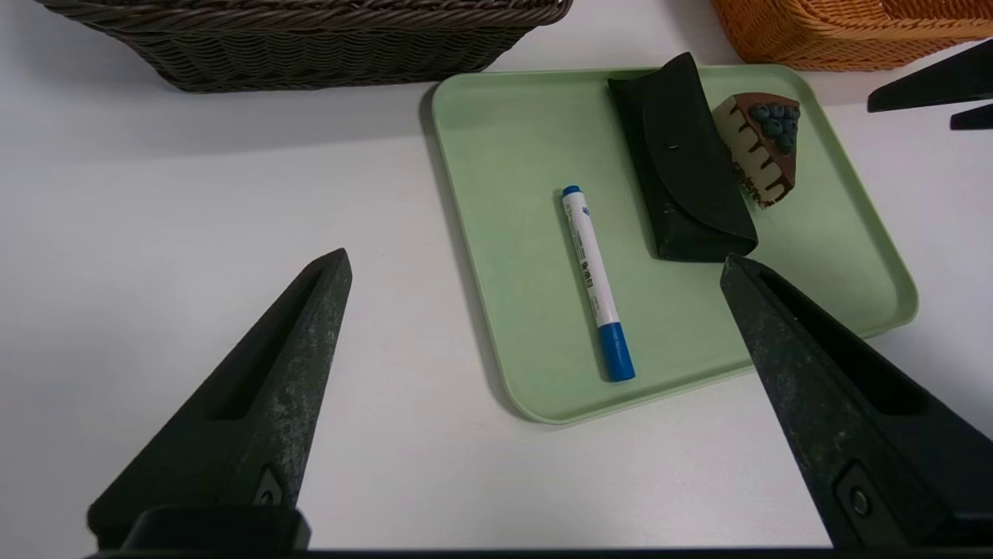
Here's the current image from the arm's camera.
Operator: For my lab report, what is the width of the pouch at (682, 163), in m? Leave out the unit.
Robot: 0.073
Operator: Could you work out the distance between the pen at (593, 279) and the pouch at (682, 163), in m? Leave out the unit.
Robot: 0.119
